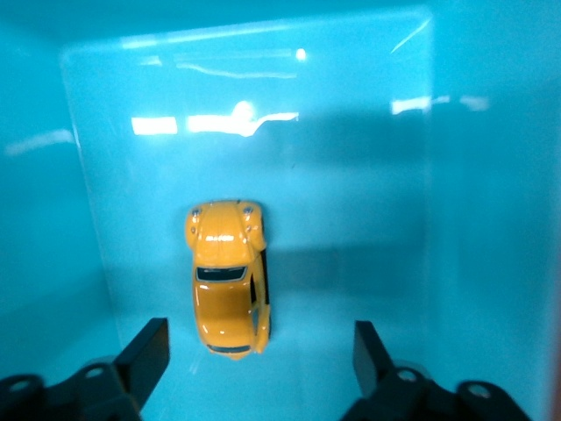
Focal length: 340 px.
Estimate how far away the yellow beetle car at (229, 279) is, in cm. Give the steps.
True size ≈ 4.8 cm
Edge pixels: (192, 284), (266, 275)
Size in the image = √((266 - 192)² + (284 - 275)²) = 75 px
Depth = focal length × true size / size in the image = 340 × 4.8 / 75 = 21.8 cm
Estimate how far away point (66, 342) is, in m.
0.197
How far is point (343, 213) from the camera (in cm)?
22.1
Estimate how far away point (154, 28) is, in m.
0.190
